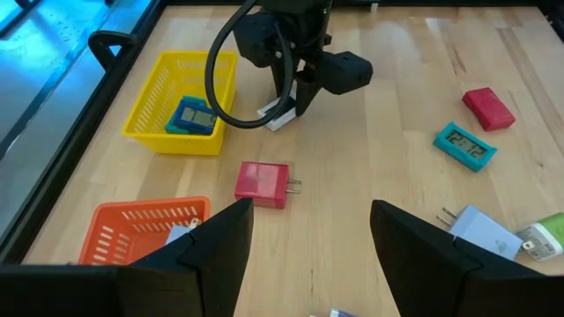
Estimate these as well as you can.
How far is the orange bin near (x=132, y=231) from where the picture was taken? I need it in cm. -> about 30.5 centimetres
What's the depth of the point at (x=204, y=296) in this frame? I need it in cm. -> about 6.1 centimetres
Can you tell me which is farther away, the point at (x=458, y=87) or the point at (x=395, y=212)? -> the point at (x=458, y=87)
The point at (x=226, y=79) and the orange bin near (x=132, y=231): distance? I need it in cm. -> about 24.2 centimetres
